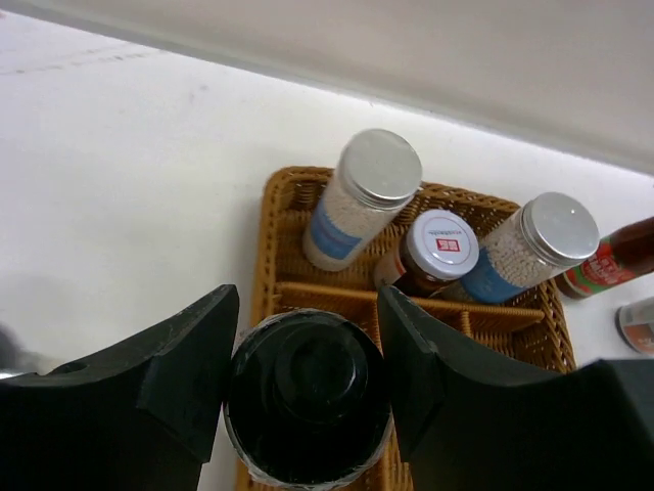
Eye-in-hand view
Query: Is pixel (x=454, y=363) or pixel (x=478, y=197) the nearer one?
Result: Pixel (x=454, y=363)
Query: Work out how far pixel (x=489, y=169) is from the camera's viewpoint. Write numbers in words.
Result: Fifty-three centimetres
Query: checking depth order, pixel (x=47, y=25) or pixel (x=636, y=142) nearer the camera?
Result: Pixel (x=47, y=25)
